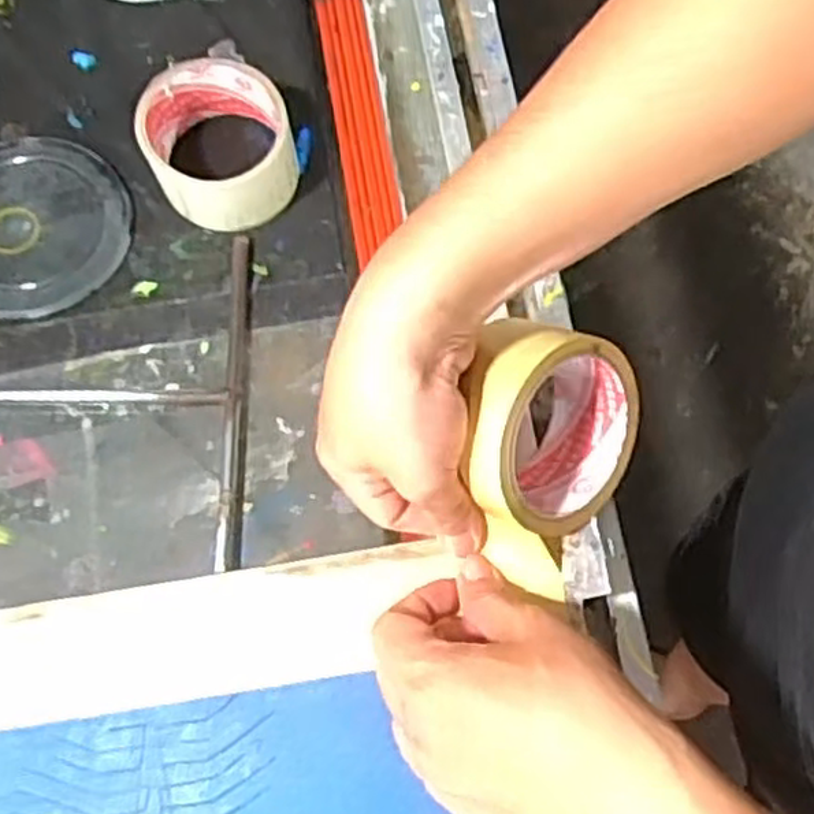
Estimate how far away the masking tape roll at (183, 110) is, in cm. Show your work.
Edges: (216, 58), (216, 232)
Actual span ≈ 10.3 cm
Apparent span = 232 - 58 = 174 px
Focal length ≈ 940 px
Depth = focal length * actual span / apparent span = 940 * 10.3 / 174 = 55.6 cm
